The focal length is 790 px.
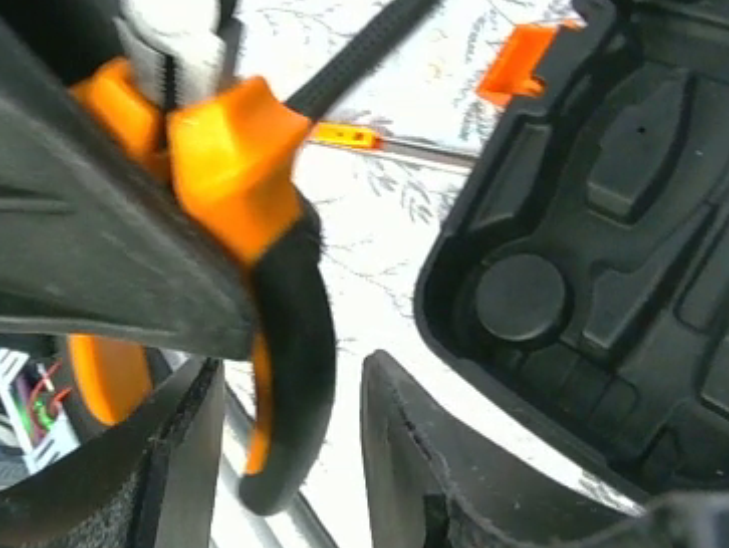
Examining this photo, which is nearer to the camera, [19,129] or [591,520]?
[591,520]

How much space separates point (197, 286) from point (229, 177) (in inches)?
0.67

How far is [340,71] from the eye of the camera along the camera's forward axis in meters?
0.40

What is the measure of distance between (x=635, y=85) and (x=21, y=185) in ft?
0.86

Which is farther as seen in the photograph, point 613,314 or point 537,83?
point 537,83

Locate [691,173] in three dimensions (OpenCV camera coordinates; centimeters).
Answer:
(11.9, -3.7, 29.7)

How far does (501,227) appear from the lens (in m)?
0.32

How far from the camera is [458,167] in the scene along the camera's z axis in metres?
0.36

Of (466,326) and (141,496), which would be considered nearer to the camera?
(141,496)

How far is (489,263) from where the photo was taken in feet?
1.06

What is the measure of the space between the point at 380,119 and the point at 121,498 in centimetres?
33.3

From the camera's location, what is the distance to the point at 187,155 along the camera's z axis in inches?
4.58

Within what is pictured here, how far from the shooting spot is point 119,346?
0.16m

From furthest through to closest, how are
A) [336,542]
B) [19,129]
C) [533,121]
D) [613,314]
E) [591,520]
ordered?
[336,542] → [533,121] → [613,314] → [19,129] → [591,520]

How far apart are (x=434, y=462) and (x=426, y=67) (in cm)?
32.2

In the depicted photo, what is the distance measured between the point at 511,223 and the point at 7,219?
0.22 meters

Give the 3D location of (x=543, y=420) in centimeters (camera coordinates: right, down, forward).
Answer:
(6.1, 5.0, 27.6)

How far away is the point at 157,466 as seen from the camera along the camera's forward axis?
0.289 ft

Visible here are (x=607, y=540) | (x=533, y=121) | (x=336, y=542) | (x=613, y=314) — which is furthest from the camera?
(x=336, y=542)

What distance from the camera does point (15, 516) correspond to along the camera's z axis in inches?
2.75

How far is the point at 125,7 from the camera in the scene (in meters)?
0.11

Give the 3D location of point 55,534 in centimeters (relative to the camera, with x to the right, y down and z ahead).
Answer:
(-2.5, 2.1, 6.2)
